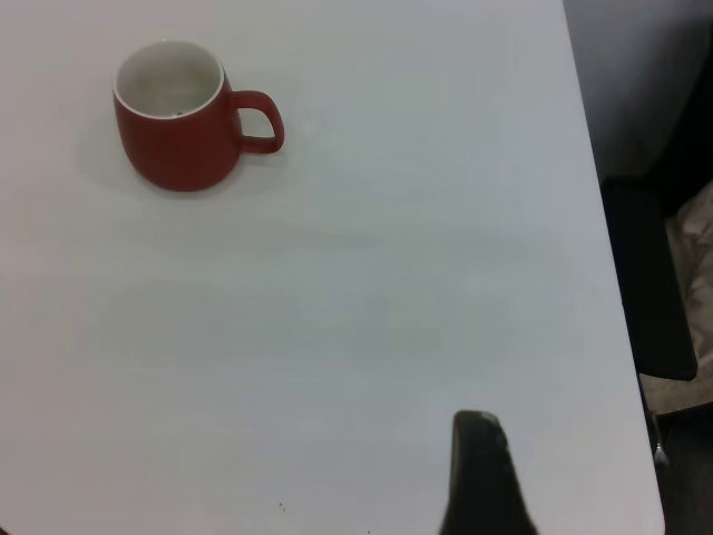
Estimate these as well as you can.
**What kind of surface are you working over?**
It is a smooth white tabletop.

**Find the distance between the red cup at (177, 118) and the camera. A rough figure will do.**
Approx. 48 cm.

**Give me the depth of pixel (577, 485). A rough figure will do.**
Approx. 46 cm.

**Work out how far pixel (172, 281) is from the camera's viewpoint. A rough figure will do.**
Approx. 51 cm.

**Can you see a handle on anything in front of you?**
Yes, there is one.

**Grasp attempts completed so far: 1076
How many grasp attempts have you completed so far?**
1076 grasp attempts

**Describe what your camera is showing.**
A red mug with a pale interior sits on a mostly bare white table, with a dark gripper finger at the bottom and a black armrest-like object beyond the table's right edge.

